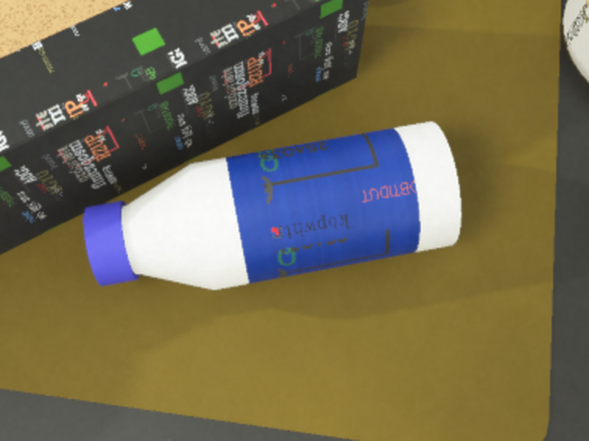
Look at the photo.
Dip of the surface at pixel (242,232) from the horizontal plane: 31°
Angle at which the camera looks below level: 70°
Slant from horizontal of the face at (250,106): 90°
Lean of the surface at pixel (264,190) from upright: 90°
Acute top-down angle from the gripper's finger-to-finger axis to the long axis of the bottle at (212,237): 12°
